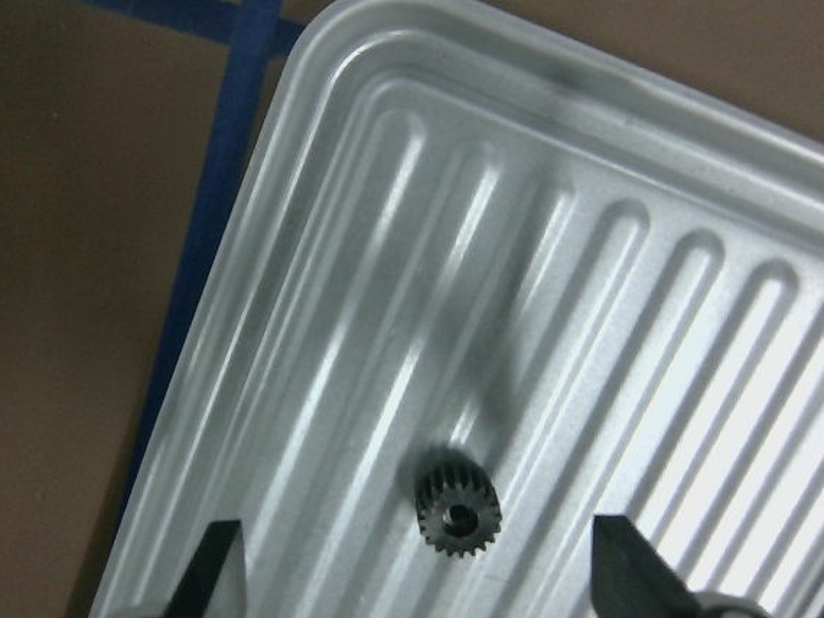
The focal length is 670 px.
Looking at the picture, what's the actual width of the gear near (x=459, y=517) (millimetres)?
21mm
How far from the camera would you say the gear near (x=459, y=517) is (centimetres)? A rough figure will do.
17cm
